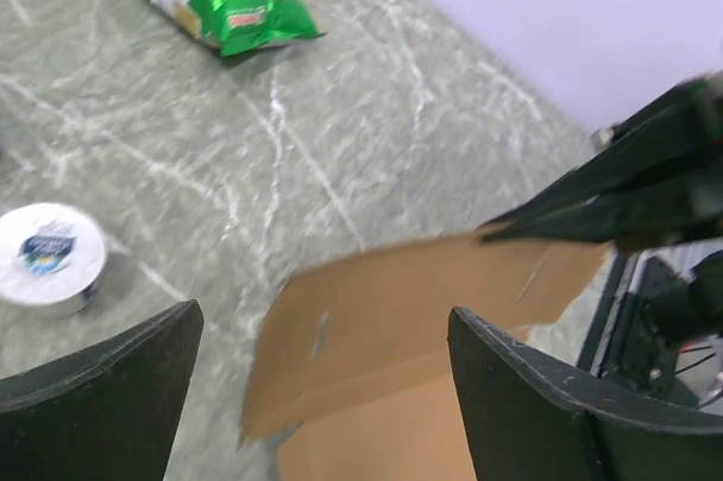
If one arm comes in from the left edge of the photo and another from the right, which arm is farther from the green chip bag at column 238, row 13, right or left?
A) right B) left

A

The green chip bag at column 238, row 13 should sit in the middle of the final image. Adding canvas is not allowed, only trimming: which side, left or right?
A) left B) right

B

